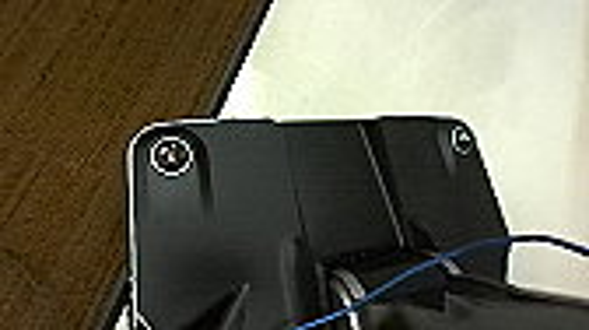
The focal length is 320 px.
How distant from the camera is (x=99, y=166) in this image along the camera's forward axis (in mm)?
658

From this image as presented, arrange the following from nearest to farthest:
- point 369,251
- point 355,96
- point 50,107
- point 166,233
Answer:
point 166,233
point 369,251
point 50,107
point 355,96

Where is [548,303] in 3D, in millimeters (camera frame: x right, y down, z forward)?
(201, 110, 251)

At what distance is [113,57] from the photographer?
0.712 m

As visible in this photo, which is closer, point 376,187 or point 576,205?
point 376,187

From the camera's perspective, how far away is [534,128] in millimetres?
1040

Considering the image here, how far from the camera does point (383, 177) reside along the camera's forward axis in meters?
0.558

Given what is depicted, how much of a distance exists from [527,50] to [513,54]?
66 mm

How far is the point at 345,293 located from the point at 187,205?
22.5cm

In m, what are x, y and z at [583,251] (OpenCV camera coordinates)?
(0.285, 0.085, 0.312)

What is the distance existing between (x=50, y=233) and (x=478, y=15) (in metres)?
1.384

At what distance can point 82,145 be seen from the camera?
65.5 centimetres

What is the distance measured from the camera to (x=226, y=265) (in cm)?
40.3

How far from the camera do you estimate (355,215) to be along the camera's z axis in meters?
0.522

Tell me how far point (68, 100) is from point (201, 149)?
17.03 inches

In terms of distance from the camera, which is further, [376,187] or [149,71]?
[149,71]

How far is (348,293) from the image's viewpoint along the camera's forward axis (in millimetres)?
364

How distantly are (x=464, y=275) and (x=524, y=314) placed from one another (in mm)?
206

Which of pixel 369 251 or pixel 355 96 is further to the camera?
pixel 355 96

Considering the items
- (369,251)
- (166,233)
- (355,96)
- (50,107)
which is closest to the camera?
(166,233)

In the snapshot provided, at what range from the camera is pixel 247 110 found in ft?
2.612

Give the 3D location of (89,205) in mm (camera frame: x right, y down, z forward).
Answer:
(-410, 81, 636)

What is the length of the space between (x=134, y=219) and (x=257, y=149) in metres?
0.183
